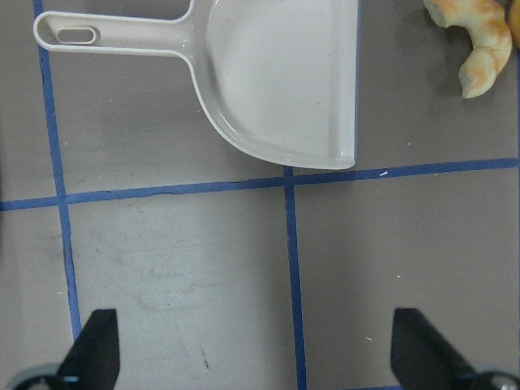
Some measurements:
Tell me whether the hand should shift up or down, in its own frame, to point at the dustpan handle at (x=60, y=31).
It's up in the gripper's frame.
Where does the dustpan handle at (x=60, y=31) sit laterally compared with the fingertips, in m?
Should be 0.152 m to the left.
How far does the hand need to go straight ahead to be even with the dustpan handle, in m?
About 0.249 m along the axis.
